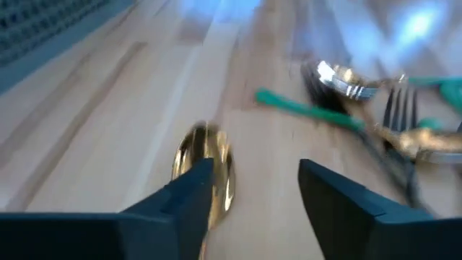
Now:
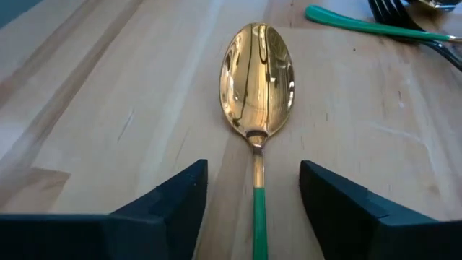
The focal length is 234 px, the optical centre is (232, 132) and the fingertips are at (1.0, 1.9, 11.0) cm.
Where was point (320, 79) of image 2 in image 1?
[262, 164]
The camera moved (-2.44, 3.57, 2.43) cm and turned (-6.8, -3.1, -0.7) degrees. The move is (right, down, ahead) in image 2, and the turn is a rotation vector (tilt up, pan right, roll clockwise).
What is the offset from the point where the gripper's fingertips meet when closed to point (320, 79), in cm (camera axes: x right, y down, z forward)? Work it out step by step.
Match in image 1: (262, 164)
Lens distortion: small
Corrected for the turn = (262, 164) rotated by (6.8, 3.1, 0.7) degrees = (274, 137)
Shift in y = 137 - 79 = 58 px
Pixels from centre = 137 - 132 = 5 px
Depth = (focal length * move down - pixels from centre * move ahead) / shift = (234 * 3.57 - 5 * 2.43) / 58 = (835.38 - 12.15) / 58 = 823.23 / 58 = 14.2 cm
Right of the camera = (x - centre x) * depth / focal length = (320 - 232) * 14.2 / 234 = 5.3 cm
Down from the camera = (y - centre y) * depth / focal length = (79 - 132) * 14.2 / 234 = -3.2 cm
Offset = (right, down, depth) - fingertips = (5.3, -3.2, 14.2) - (1.0, 1.9, 11.0) = (4.3, -5.1, 3.2) cm
Between the fingers? no
